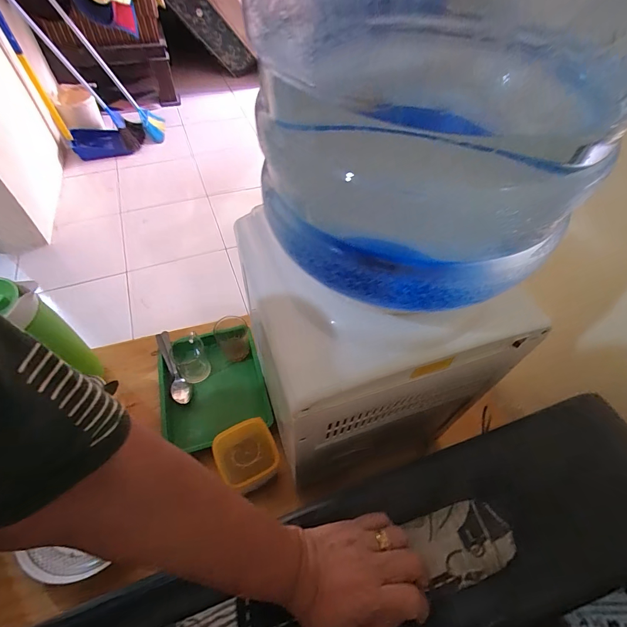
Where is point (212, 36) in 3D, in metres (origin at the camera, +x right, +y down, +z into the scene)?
(-0.548, -1.509, 1.844)

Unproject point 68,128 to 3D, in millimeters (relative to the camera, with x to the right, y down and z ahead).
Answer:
(-1125, -850, 1560)

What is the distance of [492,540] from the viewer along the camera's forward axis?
31.9 cm

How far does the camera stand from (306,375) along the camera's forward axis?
12.79 inches

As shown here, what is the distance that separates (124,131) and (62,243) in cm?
69.9

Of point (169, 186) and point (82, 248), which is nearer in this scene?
point (82, 248)

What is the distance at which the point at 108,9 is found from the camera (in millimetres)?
1354

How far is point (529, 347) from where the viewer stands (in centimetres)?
38.9

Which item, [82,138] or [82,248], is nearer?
[82,248]

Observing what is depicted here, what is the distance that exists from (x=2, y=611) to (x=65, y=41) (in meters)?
1.879

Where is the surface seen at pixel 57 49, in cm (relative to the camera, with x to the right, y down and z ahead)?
(-105.5, -108.9, 139.8)

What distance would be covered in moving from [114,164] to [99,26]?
1.761 ft

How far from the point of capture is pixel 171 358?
2.443 feet

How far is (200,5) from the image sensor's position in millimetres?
1653

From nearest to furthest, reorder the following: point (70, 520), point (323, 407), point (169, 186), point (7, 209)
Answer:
point (70, 520), point (323, 407), point (7, 209), point (169, 186)

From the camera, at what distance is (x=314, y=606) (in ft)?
0.933

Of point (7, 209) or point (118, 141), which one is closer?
point (7, 209)

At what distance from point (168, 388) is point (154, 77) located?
173.7cm

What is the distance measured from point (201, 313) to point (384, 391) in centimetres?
104.8

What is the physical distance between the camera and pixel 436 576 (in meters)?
0.314

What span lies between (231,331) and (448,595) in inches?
23.38

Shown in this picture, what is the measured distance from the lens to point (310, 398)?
0.314 metres

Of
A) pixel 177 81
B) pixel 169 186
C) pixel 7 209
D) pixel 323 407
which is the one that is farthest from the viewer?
pixel 177 81
